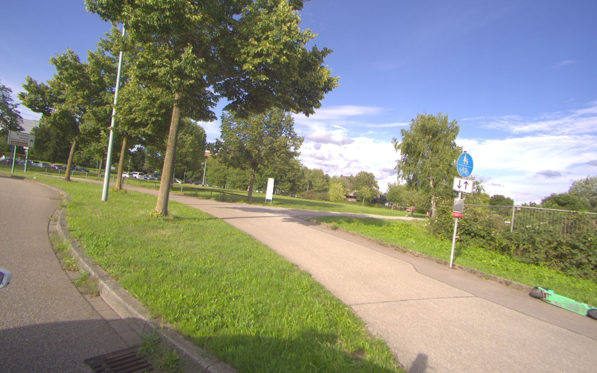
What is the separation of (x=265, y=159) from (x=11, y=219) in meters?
16.6

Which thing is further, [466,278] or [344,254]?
[344,254]

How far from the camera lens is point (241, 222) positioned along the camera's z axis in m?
11.6

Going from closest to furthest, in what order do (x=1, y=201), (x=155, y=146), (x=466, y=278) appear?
(x=466, y=278)
(x=1, y=201)
(x=155, y=146)

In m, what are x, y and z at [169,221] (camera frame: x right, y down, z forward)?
(-3.94, 0.77, 9.32)

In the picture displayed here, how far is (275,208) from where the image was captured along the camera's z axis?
67.9 ft

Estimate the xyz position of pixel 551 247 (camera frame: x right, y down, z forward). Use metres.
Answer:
(7.95, 1.59, 9.69)

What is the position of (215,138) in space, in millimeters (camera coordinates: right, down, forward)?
(-5760, -3692, 21037)

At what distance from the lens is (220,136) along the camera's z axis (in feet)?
75.8

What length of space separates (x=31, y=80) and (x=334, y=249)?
25948 millimetres

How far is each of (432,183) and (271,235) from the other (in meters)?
27.6

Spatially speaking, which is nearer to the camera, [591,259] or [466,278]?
[466,278]

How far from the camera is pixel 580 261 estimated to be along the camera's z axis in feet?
29.3

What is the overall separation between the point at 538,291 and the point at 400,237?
6478mm

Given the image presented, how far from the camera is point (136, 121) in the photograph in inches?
421

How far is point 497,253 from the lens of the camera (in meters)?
11.2

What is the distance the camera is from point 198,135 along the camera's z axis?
31.1 meters

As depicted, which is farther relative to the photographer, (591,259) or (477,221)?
(477,221)

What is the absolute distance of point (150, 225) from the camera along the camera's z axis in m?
8.28

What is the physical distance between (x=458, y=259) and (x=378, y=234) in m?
3.85

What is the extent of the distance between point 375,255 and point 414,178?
90.0ft

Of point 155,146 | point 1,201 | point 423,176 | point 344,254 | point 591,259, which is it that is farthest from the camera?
point 423,176

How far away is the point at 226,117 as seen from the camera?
2103cm
